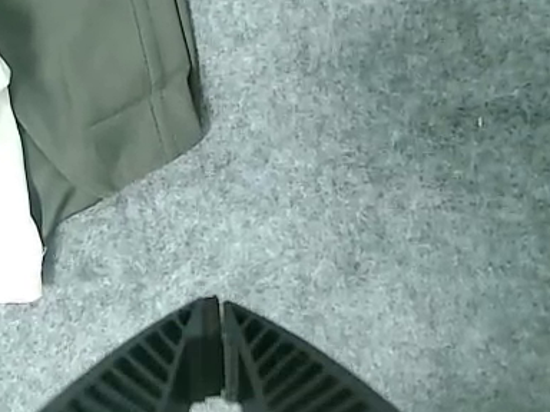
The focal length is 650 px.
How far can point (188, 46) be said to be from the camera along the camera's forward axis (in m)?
0.222

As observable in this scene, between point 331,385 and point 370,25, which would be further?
point 370,25

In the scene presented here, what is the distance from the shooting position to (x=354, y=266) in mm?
237

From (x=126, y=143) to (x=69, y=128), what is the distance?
0.066ft

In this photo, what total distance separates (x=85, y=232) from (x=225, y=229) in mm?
51

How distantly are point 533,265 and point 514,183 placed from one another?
3.1 cm

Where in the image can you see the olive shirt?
(90, 33)

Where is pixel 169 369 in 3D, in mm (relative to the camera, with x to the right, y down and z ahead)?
(-18, 28, 111)

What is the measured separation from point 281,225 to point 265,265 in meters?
0.016

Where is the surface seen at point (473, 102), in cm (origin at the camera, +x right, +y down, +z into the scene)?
(6.8, -3.6, 22.7)

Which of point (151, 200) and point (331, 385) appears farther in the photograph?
point (151, 200)

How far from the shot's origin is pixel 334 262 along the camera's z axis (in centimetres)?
23.7

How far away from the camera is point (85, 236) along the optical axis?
0.234 m

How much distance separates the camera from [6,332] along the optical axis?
240 mm

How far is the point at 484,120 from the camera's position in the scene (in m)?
0.228

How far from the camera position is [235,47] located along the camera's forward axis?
224mm

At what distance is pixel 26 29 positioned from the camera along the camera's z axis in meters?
0.219
